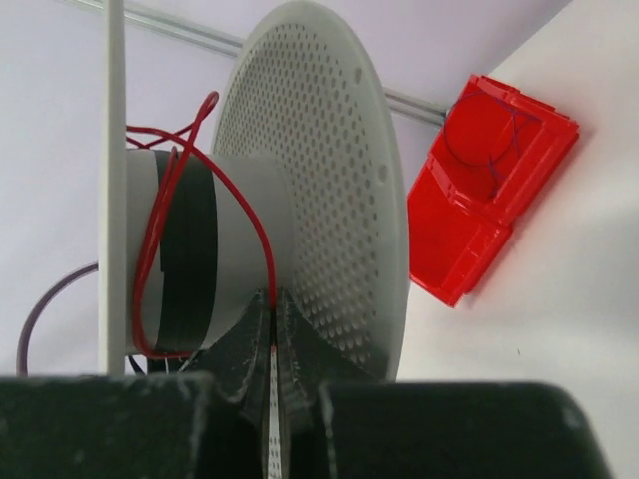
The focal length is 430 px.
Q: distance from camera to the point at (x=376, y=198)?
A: approx. 11.3 centimeters
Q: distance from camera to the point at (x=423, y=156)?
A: approx. 86.8 centimeters
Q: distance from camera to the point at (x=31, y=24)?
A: approx. 72.1 centimeters
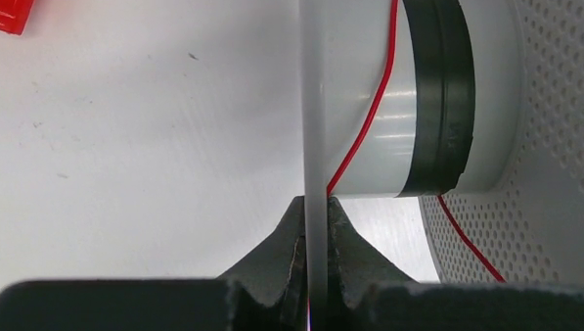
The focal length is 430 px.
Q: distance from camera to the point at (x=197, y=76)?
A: approx. 30.5 centimeters
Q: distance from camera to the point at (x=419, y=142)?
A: approx. 13.3 centimeters
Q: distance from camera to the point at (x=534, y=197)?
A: approx. 11.7 centimeters
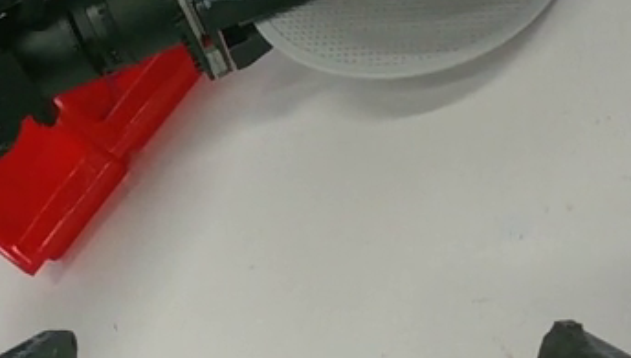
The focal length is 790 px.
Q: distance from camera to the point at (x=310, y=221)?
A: approx. 49.7 centimeters
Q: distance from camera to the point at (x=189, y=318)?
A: approx. 52.7 centimeters
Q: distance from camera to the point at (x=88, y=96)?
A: approx. 63.2 centimeters
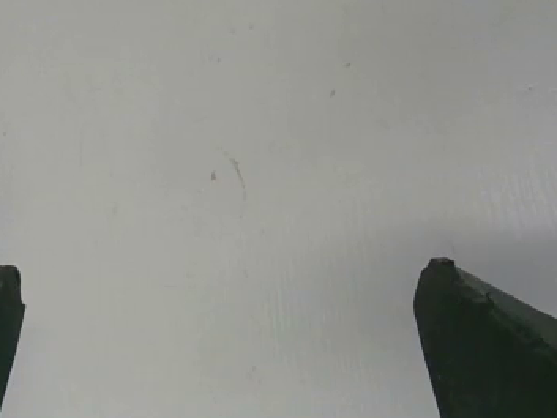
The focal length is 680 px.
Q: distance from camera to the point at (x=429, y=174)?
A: approx. 34.4 centimeters
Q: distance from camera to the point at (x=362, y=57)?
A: approx. 36.3 centimeters
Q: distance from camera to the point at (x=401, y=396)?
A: approx. 34.5 centimeters
